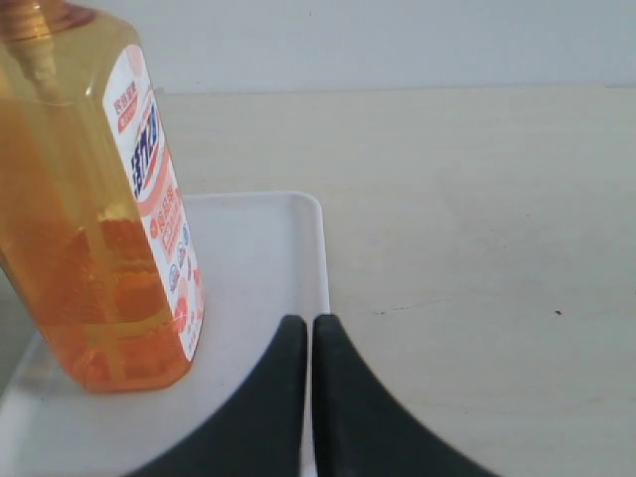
[INFO] spatial distance point (101, 79) to the orange soap bottle at (94, 220): 6.6 cm
[INFO] the orange soap bottle at (94, 220) range from camera: 22.9 cm
[INFO] distance camera to point (452, 162): 52.5 cm
[INFO] the white tray at (263, 248) depth (from camera): 42.0 cm
[INFO] point (349, 198) z-depth: 47.8 cm
[INFO] sensor-to-point (159, 142) distance: 26.6 cm
[INFO] point (403, 456) distance from viewpoint: 6.3 cm
[INFO] dist point (349, 198) to the white tray at (263, 248): 10.7 cm
